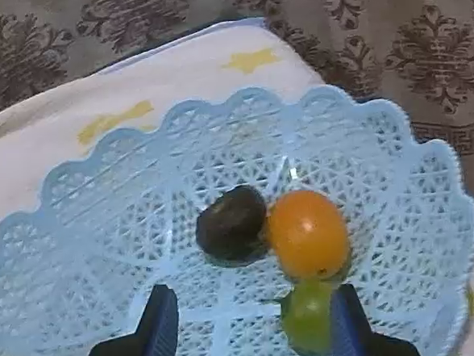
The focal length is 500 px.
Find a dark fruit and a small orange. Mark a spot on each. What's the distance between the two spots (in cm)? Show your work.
Dark fruit: at (229, 216), depth ≈ 23.6 cm
Small orange: at (308, 234), depth ≈ 20.9 cm
Difference in the image plane ≈ 3.5 cm
Depth difference = 23.6 - 20.9 = 2.7 cm
Straight-line distance = sqrt(difference in the image plane^2 + depth difference^2) = sqrt(3.5^2 + 2.7^2) = 4.4 cm
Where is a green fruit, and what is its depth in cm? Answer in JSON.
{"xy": [308, 311], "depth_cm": 18.3}
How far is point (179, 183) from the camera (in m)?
0.28
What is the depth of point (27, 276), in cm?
22.3
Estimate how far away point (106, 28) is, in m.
0.56
